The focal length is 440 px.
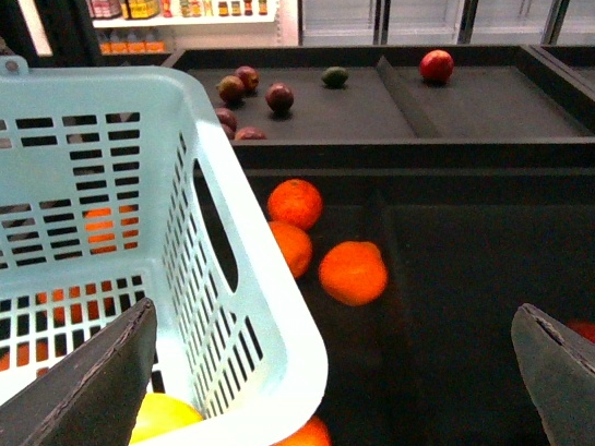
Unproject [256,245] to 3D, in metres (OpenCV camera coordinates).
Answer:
(-0.022, 0.012, 0.234)

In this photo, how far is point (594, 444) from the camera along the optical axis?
0.077 meters

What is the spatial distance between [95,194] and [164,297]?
0.369 ft

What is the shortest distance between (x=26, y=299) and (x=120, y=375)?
14.87 inches

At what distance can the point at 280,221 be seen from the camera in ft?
1.755

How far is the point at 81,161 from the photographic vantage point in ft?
1.141

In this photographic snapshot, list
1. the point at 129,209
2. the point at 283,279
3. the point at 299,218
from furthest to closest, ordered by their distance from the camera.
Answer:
the point at 299,218
the point at 129,209
the point at 283,279

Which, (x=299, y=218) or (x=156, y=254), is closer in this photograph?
(x=156, y=254)

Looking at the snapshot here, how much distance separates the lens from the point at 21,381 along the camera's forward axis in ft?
1.122

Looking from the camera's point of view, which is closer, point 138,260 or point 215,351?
point 215,351

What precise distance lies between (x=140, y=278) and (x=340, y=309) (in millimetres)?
285

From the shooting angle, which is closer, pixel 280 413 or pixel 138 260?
pixel 280 413

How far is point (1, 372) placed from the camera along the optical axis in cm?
34.5

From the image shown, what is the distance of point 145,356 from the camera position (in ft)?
0.308

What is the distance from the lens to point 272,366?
0.201 m

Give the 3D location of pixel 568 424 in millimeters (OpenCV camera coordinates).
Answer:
(52, 39, 83)

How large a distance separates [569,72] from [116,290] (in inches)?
47.51

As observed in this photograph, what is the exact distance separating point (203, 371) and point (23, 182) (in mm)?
205

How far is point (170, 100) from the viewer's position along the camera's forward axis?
33.9cm

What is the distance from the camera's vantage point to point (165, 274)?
41.6cm

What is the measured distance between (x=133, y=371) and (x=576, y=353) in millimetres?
86

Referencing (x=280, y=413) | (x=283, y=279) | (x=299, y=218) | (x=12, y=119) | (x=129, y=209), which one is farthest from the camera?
(x=299, y=218)

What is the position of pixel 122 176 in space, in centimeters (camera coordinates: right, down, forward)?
(-14.9, -4.0, 37.1)
